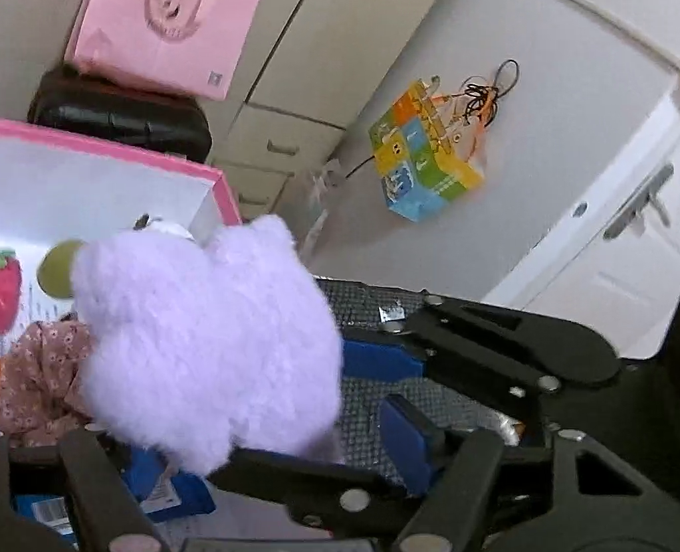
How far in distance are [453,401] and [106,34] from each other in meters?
0.797

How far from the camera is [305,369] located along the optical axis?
0.472 ft

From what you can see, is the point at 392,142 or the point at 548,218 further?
the point at 392,142

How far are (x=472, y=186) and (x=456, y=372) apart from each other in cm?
91.7

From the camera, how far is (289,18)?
1.024 m

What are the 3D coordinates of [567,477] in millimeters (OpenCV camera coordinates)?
(42, 36, 78)

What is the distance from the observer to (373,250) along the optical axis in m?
1.289

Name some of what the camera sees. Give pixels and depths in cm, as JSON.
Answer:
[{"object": "fluffy lilac plush toy", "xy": [203, 343], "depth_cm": 11.5}, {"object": "black suitcase", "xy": [117, 111], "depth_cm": 80.1}, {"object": "floral cloth", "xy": [42, 375], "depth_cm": 22.1}, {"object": "pink tote bag", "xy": [164, 11], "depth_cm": 77.2}]

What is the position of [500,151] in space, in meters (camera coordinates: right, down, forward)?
(0.350, -0.266, 1.013)

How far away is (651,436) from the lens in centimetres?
14.7

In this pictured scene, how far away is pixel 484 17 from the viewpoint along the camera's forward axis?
107.5 cm

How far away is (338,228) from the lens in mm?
1411

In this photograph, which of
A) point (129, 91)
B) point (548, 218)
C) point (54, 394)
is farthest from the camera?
point (548, 218)

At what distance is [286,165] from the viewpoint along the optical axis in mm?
1393

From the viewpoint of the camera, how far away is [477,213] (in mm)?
1046

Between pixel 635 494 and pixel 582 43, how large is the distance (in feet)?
3.470

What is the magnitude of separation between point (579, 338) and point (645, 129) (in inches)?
31.83
